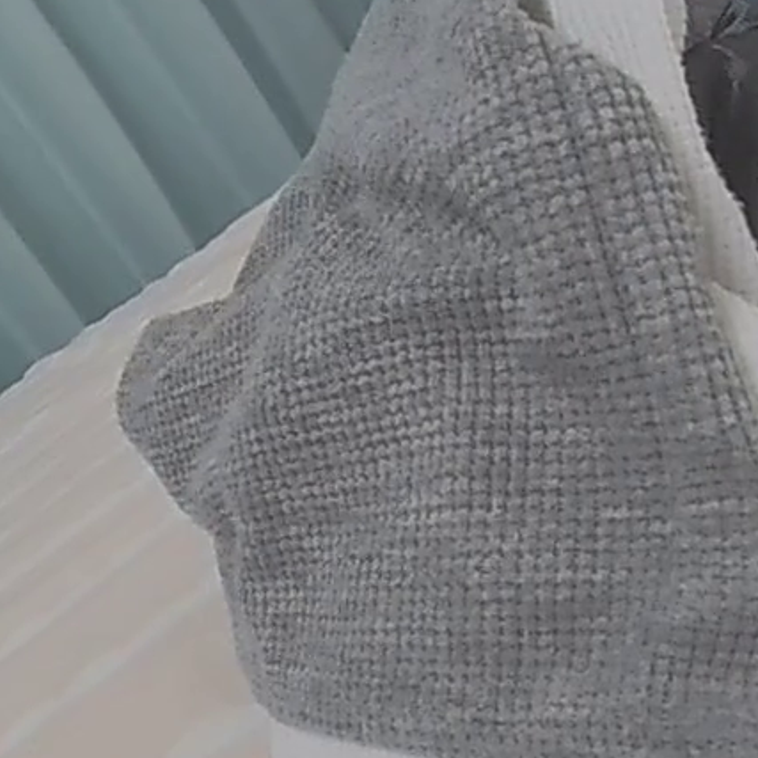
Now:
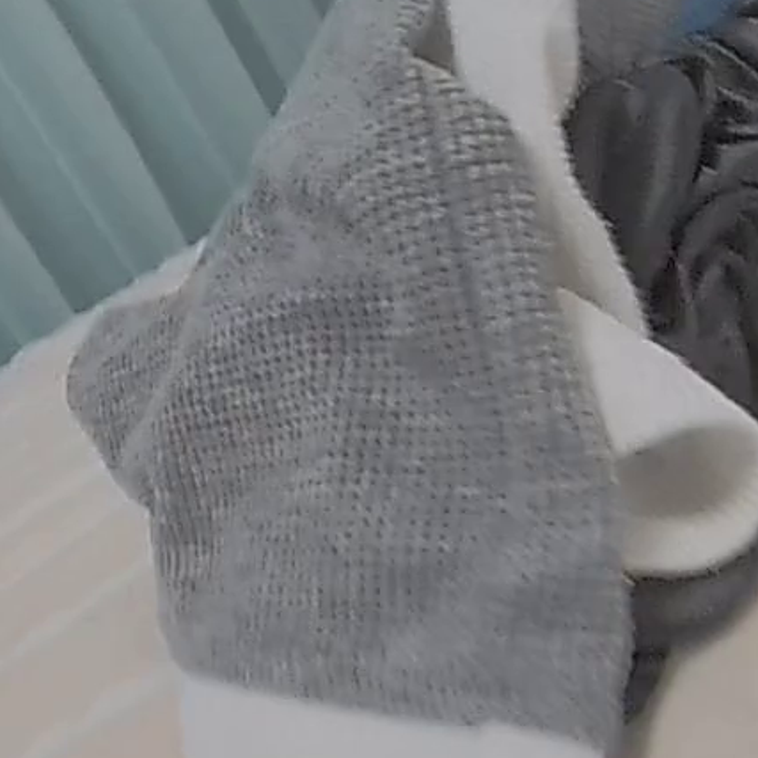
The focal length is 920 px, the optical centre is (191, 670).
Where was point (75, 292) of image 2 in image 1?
[85, 303]
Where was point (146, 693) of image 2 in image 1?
[227, 739]
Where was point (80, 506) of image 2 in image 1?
[123, 530]
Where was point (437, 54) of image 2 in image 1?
[545, 19]
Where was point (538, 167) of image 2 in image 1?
[676, 143]
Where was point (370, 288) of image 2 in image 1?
[490, 285]
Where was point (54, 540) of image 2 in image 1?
[98, 567]
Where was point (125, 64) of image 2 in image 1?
[121, 70]
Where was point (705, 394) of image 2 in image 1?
out of view
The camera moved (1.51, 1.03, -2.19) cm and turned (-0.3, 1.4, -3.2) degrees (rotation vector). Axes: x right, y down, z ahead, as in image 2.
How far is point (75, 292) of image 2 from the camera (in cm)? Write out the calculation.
Same point in image 1: (85, 303)
Lens distortion: too large to triangulate
Depth by eye ≈ 132.3 cm
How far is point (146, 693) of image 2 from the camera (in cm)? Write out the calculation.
Same point in image 1: (227, 739)
Lens distortion: small
Corrected for the turn = (227, 739) rotated by (0.3, -1.4, 3.2) degrees = (201, 735)
Shift in x = 201 − 146 = 55 px
Pixels from centre = 201 − 191 = 10 px
Depth = (focal length × move right − pixels from centre × move ahead) ÷ shift = (920 × 1.51 − 10 × (-2.19)) ÷ 55 = (1389.2 − (-21.9)) ÷ 55 = 1411.1 ÷ 55 = 25.7 cm
